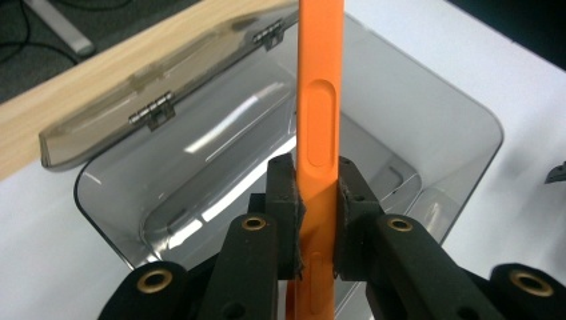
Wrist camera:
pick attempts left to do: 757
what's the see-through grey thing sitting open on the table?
a clear plastic box
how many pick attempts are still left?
there are 757 pick attempts left to do.
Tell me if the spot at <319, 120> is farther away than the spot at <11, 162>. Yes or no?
no
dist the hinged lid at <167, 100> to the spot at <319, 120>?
approximately 125 mm
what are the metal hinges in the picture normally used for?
they join two parts so that one can swing open and shut.
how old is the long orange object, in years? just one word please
unknown
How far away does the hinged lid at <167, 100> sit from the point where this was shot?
approximately 177 mm
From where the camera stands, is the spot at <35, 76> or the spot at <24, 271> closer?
the spot at <24, 271>
